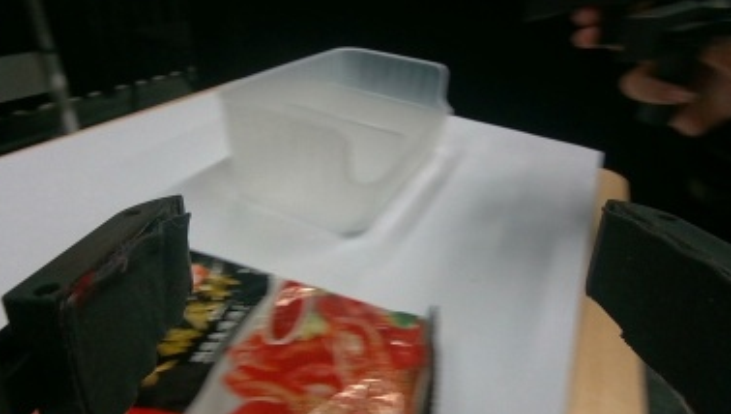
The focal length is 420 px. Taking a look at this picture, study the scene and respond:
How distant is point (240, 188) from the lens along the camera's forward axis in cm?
36.4

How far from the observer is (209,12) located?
1436 millimetres

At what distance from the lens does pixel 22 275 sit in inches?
10.42

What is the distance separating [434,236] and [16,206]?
338 millimetres

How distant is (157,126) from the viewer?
1.550ft

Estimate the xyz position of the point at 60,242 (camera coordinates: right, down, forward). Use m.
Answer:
(-0.221, 0.026, 0.295)

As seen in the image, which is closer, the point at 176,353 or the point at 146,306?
the point at 146,306

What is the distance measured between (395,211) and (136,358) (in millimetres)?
307

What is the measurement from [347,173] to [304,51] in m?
1.061

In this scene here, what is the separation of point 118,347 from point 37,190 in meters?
0.371

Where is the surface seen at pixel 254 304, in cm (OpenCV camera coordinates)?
(-6.2, 5.5, 23.3)

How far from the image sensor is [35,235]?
0.980ft

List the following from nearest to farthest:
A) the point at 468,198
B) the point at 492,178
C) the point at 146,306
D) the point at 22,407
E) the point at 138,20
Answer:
the point at 22,407 → the point at 146,306 → the point at 468,198 → the point at 492,178 → the point at 138,20

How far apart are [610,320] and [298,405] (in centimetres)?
22.1

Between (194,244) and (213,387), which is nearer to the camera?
(213,387)

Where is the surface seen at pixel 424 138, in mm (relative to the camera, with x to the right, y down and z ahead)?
(54, -63, 388)

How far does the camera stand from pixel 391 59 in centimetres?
46.8

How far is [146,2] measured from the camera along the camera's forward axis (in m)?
2.130

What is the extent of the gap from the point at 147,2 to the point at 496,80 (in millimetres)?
2054

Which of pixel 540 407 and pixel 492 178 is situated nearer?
pixel 540 407

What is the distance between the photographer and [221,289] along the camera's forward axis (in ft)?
0.794

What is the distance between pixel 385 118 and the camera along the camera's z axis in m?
0.481

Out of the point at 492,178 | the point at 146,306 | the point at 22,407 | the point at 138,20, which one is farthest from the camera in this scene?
the point at 138,20
